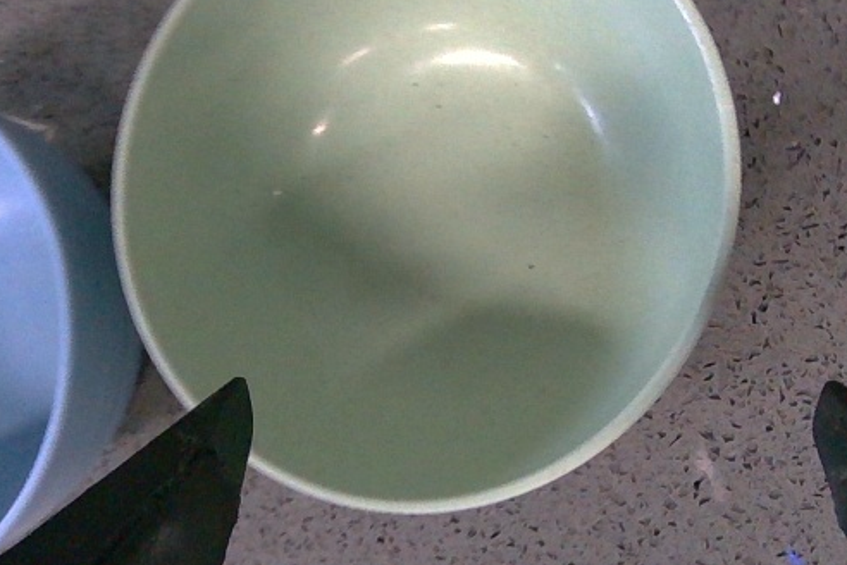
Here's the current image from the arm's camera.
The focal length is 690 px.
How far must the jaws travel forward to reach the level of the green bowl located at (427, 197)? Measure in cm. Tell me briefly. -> Close to 8.8 centimeters.
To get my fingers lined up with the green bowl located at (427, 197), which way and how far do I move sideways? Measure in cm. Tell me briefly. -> Roughly 1.7 centimeters left.
